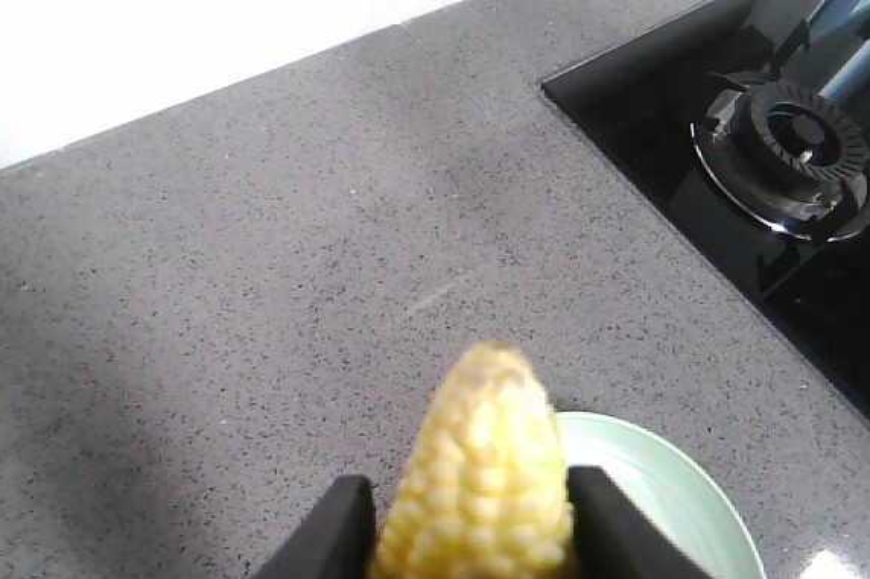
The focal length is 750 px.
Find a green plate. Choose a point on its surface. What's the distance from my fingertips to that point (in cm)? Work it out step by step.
Where the fingertips would meet: at (468, 515), depth ≈ 12.0 cm
Green plate: at (660, 479), depth ≈ 45.2 cm
Ahead = object depth - fingertip depth = 45.2 - 12.0 = 33.2 cm
Right of the fingertips ≈ 11.6 cm
Down from the fingertips ≈ 6.1 cm
Straight-line distance = √(ahead² + right² + down²) = √(33.2² + 11.6² + 6.1²) = 35.7 cm
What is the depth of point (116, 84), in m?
0.468
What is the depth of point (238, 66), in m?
0.531
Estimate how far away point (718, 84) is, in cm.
66.9
